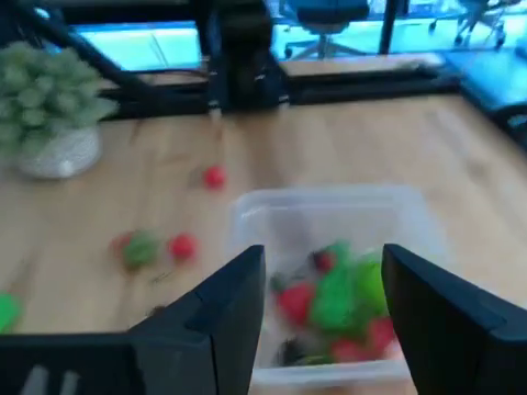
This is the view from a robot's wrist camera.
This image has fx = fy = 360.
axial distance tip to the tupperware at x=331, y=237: 9.2 in
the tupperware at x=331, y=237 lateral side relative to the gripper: right
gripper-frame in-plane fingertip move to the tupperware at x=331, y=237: right: 1.0 in; down: 4.3 in
